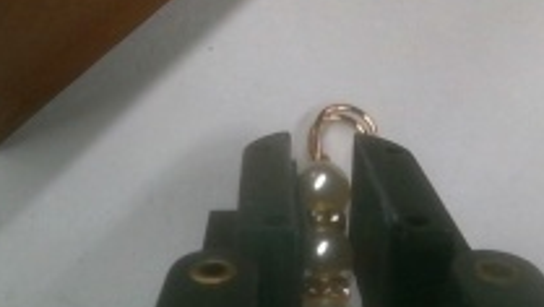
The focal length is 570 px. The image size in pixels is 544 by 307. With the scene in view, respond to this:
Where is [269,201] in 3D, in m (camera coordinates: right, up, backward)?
(0.000, -0.007, -0.081)

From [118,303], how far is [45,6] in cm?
5.4

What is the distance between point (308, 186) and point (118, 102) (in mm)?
47

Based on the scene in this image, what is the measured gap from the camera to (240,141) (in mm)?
120

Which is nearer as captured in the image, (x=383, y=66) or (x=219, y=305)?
(x=219, y=305)

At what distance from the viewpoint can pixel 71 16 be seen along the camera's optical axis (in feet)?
0.34

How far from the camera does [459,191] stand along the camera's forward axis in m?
0.12

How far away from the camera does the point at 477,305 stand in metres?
0.06

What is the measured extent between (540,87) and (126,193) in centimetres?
10.1

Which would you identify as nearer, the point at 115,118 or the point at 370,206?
the point at 370,206

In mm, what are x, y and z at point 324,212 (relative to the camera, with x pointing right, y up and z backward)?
(9, -10, -97)

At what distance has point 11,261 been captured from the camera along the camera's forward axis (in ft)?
0.34

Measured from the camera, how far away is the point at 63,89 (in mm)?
118

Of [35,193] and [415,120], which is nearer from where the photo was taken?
[35,193]

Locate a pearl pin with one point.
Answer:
(321, 279)

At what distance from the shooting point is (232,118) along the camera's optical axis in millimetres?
122

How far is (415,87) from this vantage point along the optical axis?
0.13 metres

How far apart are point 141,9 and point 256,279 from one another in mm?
76
